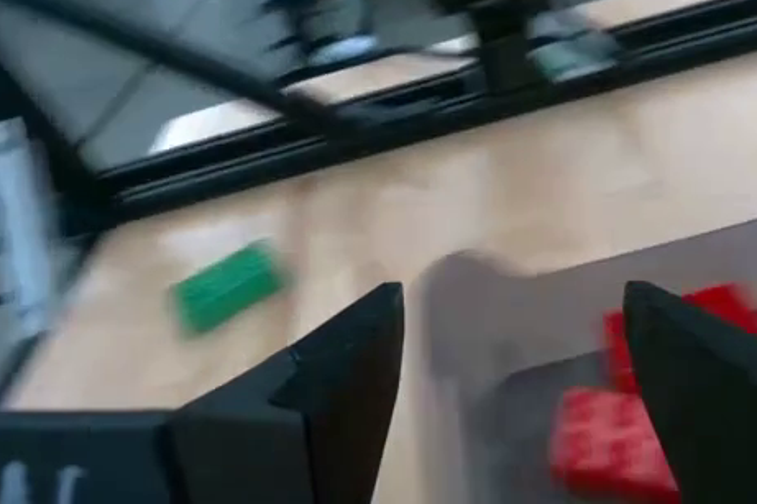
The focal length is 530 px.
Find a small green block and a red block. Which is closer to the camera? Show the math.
Small green block: pixel (240, 281), depth ≈ 32.0 cm
Red block: pixel (606, 449), depth ≈ 19.1 cm
Comparison: 19.1 < 32.0
Closer to the camera: red block
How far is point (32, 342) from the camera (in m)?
0.352
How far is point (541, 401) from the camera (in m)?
0.236
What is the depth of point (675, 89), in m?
0.399
